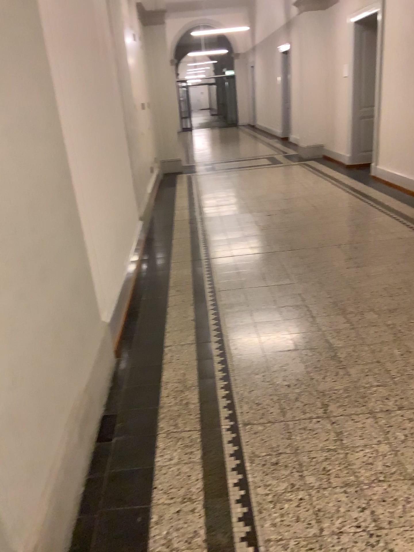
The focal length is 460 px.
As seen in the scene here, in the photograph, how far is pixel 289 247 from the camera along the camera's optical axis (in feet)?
14.4

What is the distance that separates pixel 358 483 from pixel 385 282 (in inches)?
79.0

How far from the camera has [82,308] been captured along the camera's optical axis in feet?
7.31

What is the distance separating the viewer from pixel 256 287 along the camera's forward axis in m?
3.63

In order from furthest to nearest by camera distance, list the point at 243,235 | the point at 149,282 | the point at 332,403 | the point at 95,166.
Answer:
the point at 243,235
the point at 149,282
the point at 95,166
the point at 332,403

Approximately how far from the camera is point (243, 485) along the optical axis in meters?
1.81

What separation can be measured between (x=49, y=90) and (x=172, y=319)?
174 cm

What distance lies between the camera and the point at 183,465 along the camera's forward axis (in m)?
1.93

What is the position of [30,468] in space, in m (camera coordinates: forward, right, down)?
(1.43, -0.55, 0.62)

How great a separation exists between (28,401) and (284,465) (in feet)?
3.46

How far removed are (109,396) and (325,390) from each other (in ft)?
3.64

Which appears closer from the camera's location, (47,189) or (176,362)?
(47,189)

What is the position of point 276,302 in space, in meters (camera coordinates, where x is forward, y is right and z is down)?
(3.34, 0.51, 0.23)

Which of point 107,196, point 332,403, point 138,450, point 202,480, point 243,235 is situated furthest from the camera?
point 243,235

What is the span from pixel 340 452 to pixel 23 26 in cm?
212

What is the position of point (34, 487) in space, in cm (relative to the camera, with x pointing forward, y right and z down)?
(140, -52, 66)

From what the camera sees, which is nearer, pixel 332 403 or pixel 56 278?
pixel 56 278

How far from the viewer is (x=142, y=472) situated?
6.27 feet

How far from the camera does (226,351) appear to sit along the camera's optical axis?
2.76 meters

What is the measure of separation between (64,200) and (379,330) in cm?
198

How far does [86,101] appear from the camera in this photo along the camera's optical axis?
279 centimetres

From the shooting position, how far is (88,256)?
2.45 m

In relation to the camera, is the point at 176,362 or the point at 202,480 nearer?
the point at 202,480
